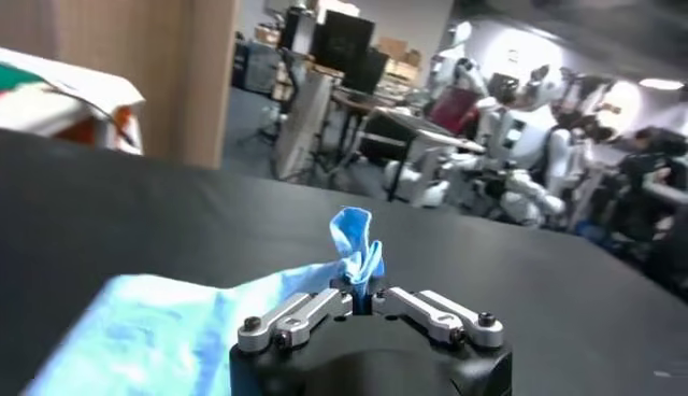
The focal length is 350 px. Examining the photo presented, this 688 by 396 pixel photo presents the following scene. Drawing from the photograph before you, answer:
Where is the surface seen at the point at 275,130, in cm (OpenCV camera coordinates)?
(-68.0, -67.8, 349.1)

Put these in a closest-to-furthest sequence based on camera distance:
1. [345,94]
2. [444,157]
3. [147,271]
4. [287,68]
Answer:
[147,271] → [444,157] → [345,94] → [287,68]

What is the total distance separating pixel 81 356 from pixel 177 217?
219mm

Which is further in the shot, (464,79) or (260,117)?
(260,117)

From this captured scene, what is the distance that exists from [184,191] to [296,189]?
7.14 inches

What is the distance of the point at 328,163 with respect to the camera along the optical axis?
8.301 feet

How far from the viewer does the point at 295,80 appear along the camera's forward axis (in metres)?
3.611

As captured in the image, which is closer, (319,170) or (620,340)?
(620,340)

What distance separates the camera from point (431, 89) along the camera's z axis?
2891 mm

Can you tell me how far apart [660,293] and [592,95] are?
203.5 cm

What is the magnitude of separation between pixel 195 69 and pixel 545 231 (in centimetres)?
155.7

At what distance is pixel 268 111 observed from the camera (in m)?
3.896

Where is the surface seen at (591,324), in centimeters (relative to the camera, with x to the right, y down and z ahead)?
(34.1, 17.2, 48.2)

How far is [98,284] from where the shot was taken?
309 mm

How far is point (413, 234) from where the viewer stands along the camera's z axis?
58.5cm

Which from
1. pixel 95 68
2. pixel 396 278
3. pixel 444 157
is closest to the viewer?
pixel 396 278

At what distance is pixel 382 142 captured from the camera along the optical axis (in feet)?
12.979

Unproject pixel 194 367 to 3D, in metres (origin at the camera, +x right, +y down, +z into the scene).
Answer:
(-0.105, 0.117, 0.245)

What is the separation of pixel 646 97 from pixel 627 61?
25.72 inches

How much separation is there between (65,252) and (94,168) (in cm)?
19.9

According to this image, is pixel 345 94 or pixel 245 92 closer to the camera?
pixel 345 94

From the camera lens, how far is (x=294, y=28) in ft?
9.247

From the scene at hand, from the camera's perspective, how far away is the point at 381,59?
3.790 meters
